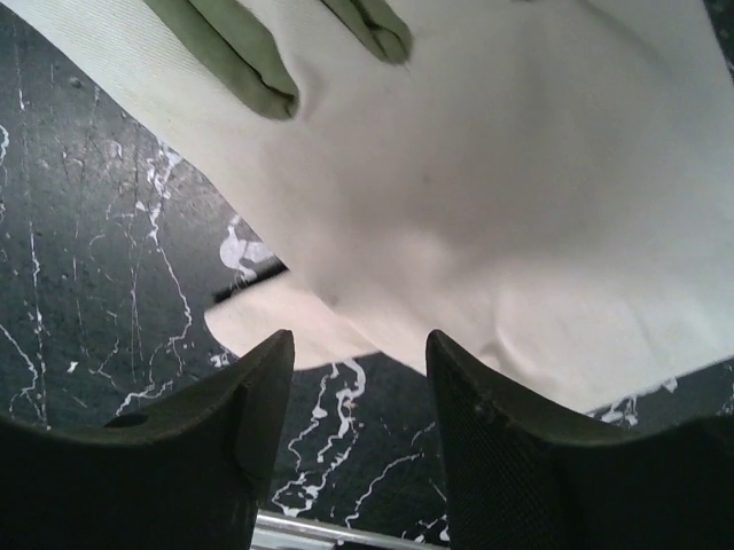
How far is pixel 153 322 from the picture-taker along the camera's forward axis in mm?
185

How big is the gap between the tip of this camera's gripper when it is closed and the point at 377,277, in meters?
0.025

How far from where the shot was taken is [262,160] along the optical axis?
129 millimetres

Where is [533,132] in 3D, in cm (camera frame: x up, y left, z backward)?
(4.5, -5.1, -13.7)

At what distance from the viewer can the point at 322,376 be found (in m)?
0.201

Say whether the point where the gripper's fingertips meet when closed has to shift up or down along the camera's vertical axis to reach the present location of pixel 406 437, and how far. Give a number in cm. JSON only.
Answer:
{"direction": "down", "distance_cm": 5.9}

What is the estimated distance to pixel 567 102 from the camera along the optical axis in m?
0.131

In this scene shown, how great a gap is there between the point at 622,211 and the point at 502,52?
68mm

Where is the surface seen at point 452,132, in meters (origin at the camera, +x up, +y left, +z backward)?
(0.045, -0.026, -0.137)

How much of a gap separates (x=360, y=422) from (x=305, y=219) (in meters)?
0.119

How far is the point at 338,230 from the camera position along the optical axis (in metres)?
0.146

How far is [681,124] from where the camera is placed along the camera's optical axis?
0.134 m

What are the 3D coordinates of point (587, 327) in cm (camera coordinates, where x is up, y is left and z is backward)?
(-1.9, -8.8, -18.0)

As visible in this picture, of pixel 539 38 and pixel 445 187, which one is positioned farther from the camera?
pixel 445 187

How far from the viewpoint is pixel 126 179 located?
14.9cm

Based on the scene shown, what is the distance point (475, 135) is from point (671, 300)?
105mm

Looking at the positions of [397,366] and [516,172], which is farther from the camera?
[397,366]

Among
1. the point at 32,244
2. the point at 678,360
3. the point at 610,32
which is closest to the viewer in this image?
the point at 610,32

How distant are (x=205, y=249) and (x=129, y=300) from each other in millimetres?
44

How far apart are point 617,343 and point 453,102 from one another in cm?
12.3

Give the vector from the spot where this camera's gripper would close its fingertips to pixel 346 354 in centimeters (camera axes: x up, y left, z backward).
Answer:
(-1.1, 0.6, -3.3)

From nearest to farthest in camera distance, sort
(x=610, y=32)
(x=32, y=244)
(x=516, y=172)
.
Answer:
(x=610, y=32)
(x=516, y=172)
(x=32, y=244)

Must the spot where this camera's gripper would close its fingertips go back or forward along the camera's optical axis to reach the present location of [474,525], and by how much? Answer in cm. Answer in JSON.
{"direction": "back", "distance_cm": 6.5}

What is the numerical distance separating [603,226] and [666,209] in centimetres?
2.0

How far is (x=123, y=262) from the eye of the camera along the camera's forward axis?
0.552ft

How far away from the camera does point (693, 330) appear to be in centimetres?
18.0

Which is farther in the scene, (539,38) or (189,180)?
(189,180)
